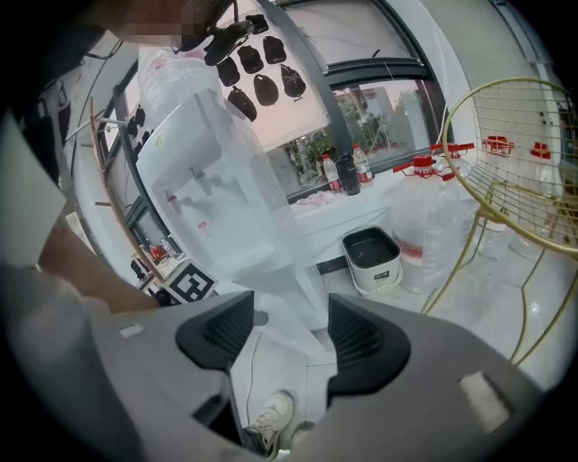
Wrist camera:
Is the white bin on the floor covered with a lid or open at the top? The white bin is open at the top.
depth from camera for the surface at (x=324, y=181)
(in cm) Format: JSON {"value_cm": 87.4}
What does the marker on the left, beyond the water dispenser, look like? It has a blocky black-and-white square pattern.
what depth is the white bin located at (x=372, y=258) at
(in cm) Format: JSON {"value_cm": 53.3}
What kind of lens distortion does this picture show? Strong fisheye curving with dark corners
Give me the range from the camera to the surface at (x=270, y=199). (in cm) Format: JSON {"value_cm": 33.1}
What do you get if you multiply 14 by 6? Multiplying 14 by 6 gives 84.
